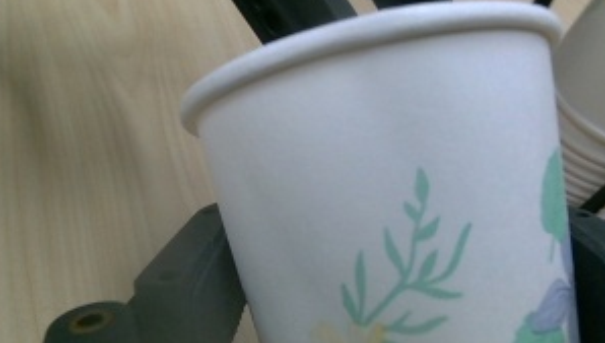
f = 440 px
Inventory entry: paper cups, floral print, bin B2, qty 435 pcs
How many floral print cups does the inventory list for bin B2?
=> The inventory lists 435 pcs in bin B2.
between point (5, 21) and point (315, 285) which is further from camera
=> Point (5, 21) is more distant.
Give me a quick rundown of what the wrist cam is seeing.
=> A white paper cup with a printed leaf and flower pattern fills most of the view, with dark gripper parts on either side of it. Behind it is a light wood-grain surface, and the ribbed edge of what looks like more stacked cups shows at the right. Some black parts are also visible along the top edge.
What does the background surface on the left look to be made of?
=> Light wood or wood-look laminate
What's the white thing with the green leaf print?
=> It's a paper cup with a rolled rim.
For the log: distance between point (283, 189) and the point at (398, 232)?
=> Roughly 1.7 centimeters.
